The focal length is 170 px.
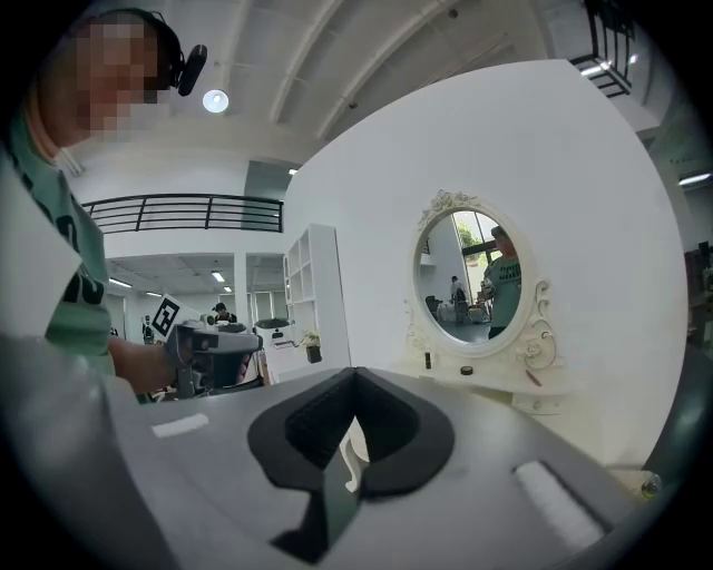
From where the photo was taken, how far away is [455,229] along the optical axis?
658mm

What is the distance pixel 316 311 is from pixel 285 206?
118.14 inches

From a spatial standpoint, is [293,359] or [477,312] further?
[293,359]

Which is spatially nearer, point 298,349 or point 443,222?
point 443,222

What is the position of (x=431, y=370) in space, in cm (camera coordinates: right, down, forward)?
(32.8, 37.1, 66.2)

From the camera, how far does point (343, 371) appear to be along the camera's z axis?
103 mm

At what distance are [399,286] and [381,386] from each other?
2.809 ft

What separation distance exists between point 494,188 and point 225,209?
429.9 cm

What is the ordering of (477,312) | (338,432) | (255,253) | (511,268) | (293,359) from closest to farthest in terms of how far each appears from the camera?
(338,432) < (511,268) < (477,312) < (293,359) < (255,253)

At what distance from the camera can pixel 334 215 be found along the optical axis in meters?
1.492

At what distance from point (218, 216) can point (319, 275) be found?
10.687 feet

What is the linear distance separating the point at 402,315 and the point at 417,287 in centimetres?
18.3

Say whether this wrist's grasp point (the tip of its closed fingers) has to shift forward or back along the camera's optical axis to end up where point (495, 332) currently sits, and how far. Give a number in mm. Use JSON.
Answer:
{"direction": "forward", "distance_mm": 427}

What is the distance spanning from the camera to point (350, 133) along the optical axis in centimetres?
124.9

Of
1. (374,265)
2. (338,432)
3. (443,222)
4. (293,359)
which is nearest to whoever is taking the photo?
(338,432)

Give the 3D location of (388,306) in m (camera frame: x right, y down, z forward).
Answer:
(0.184, 0.123, 0.983)

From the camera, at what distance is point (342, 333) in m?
1.377

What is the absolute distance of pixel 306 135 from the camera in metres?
3.617

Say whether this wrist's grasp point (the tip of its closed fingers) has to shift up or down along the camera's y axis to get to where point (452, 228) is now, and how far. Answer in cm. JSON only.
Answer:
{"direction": "up", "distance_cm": 30.6}

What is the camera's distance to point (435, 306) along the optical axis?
0.758 metres

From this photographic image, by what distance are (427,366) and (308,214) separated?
2.172 m

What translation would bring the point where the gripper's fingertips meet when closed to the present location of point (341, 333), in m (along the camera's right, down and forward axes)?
(-0.123, 0.343, 1.261)

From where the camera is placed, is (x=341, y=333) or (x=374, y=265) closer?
(x=374, y=265)

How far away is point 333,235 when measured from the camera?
4.908ft

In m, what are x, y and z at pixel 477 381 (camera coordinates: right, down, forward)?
(0.427, 0.339, 0.476)

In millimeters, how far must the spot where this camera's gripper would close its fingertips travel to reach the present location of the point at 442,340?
726

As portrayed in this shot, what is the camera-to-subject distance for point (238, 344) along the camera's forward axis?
19.6cm
